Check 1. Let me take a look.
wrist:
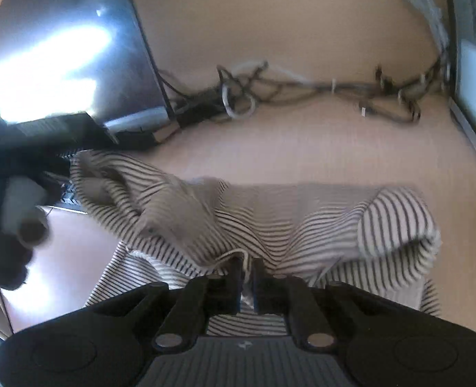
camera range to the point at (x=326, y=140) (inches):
12.4
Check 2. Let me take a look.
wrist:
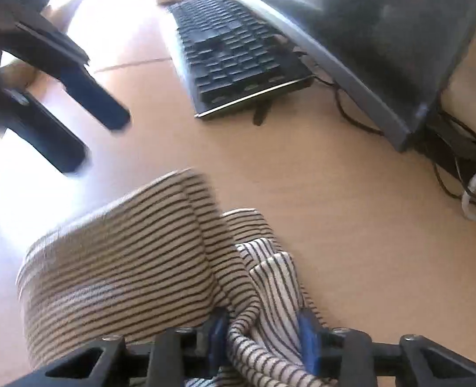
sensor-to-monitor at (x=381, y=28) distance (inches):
8.2
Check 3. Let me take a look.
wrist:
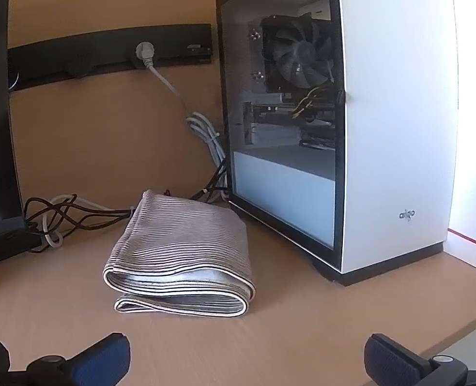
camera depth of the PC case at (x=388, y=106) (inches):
15.4
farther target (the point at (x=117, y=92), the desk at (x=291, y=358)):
point at (x=117, y=92)
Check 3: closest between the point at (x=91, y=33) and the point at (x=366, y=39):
point at (x=366, y=39)
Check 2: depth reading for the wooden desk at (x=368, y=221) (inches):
9.9
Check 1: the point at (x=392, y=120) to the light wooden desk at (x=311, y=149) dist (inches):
5.0
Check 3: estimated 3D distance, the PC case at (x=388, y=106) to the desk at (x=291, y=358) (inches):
11.3
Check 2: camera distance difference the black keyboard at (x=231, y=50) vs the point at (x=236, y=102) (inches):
2.1
